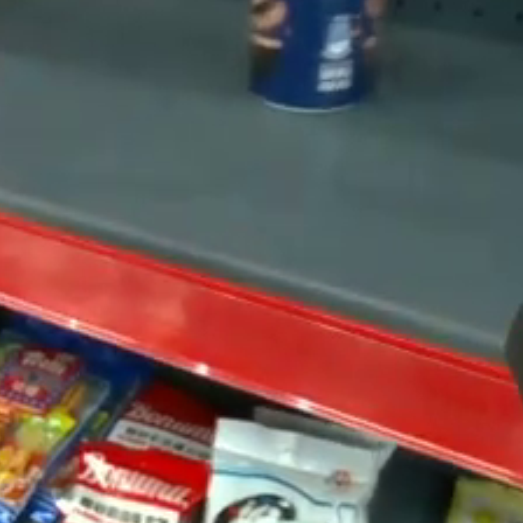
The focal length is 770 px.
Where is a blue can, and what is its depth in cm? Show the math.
Location: (314, 22)
Endpoints: (253, 24), (377, 24)
Size in the image = 377 − 253 = 124 px
Actual size ≈ 6.1 cm
Distance = focal length × actual size ÷ size in the image = 770 × 6.1 ÷ 124 = 37.9 cm
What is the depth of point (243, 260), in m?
0.308
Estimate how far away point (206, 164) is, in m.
0.373
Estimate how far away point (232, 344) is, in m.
0.309
